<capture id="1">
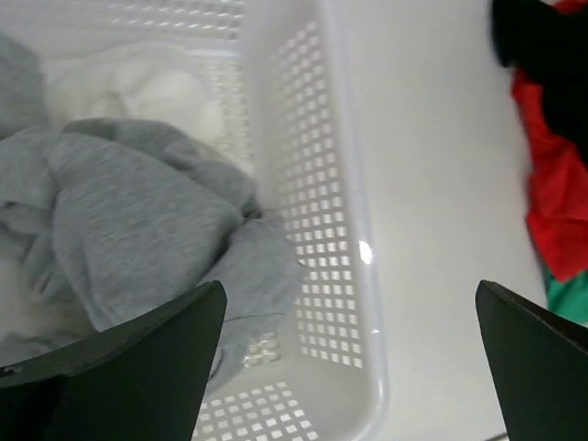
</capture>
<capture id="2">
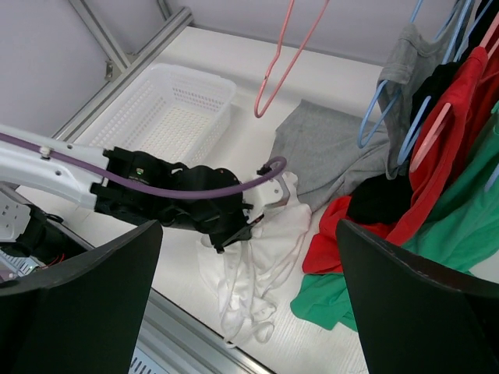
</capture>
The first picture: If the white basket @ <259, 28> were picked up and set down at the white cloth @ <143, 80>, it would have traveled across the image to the left.
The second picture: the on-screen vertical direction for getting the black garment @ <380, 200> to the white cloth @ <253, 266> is down
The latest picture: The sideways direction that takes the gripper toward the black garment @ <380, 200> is right.
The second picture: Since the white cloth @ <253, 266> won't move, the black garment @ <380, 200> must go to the left in the image to meet it.
